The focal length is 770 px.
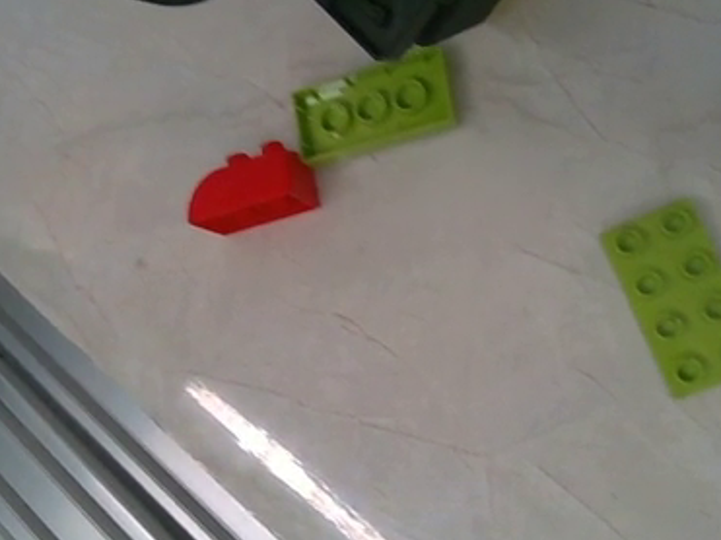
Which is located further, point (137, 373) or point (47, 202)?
point (47, 202)

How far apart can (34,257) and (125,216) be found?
5.8cm

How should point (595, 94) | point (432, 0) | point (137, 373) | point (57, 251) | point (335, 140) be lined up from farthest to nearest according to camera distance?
1. point (57, 251)
2. point (137, 373)
3. point (335, 140)
4. point (595, 94)
5. point (432, 0)

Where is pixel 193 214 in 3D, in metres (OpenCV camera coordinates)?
(-0.069, -0.023, 0.313)

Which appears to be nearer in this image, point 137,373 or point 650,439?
point 650,439

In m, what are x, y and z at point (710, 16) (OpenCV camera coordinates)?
(0.123, -0.089, 0.290)

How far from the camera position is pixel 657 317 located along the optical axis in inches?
10.64

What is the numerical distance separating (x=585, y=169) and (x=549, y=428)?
0.10 m

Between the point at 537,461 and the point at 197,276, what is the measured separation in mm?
166

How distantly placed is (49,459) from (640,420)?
27.1cm

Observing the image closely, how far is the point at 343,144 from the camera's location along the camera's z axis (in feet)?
1.05

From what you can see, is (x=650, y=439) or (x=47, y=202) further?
(x=47, y=202)

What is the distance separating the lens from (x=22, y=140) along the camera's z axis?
0.39 meters

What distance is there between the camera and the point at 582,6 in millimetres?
304

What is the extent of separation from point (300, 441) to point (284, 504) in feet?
0.09

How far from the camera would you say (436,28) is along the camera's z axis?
27.0cm

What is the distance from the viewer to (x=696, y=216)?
0.901ft

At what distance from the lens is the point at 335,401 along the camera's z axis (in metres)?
0.32

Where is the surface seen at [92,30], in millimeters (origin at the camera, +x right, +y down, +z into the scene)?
(-135, -120, 380)

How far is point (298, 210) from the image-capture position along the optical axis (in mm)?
323

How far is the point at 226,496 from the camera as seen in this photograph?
0.33 m

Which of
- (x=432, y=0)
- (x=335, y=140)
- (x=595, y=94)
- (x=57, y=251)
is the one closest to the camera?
(x=432, y=0)

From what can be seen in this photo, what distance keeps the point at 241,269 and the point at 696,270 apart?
0.589 feet
